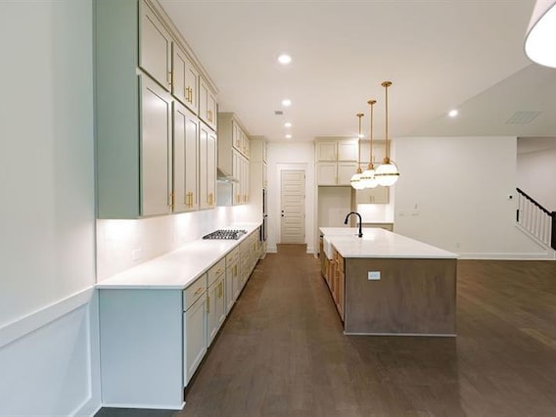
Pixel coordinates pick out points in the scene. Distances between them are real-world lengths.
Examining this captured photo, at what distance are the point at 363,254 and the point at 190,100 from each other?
236 cm

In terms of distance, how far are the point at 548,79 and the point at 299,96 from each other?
4.05 m

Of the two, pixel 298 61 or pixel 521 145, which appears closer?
pixel 298 61

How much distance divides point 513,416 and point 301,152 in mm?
6348

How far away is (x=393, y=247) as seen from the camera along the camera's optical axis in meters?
3.27

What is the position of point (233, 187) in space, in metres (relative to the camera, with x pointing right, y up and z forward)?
(-0.81, 0.39, 5.06)

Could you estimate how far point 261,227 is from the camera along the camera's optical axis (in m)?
6.23

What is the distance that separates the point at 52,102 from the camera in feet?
5.19

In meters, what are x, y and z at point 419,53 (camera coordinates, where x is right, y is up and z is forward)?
(1.45, 1.59, 2.75)

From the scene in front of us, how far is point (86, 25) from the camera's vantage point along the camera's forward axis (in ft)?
6.04

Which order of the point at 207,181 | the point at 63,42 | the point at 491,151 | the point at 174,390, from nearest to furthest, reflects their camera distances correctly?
the point at 63,42
the point at 174,390
the point at 207,181
the point at 491,151

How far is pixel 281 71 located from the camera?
10.5 ft

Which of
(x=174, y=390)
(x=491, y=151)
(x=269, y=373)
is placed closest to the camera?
(x=174, y=390)

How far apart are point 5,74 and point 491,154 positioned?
8.21m

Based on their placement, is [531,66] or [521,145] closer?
[531,66]

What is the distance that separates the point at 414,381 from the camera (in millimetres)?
2181

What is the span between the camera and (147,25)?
1.97 m

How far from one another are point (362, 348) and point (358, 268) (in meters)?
0.78

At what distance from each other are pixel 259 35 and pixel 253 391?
299 cm

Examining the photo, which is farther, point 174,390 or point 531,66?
point 531,66

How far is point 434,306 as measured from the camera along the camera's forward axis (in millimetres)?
2902

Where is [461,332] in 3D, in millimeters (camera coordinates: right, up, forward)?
(2048, -1379, 2982)

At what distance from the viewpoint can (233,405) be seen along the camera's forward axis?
77.5 inches
